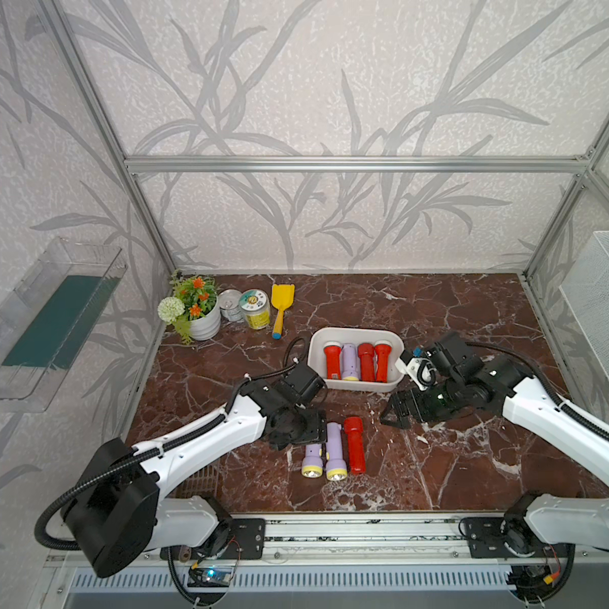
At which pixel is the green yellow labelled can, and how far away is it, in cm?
(255, 303), 104.4 cm
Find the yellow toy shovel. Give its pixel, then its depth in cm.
(282, 295), 116.1 cm
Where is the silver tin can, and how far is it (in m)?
(232, 308), 1.071 m
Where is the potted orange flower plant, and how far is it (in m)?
(194, 309), 0.969 m
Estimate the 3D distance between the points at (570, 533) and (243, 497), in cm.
61.0
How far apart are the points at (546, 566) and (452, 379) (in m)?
0.440
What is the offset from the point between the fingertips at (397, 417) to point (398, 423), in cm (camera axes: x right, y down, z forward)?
-1.2, -1.7, -8.7
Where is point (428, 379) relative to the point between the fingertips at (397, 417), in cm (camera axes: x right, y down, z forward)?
4.8, -9.1, -5.8
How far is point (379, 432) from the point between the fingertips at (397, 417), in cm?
15.1
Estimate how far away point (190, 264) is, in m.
1.248
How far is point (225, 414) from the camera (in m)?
0.525
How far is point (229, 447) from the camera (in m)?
0.539
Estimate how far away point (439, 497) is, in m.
0.808
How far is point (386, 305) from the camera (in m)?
1.156
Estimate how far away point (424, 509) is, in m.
0.793
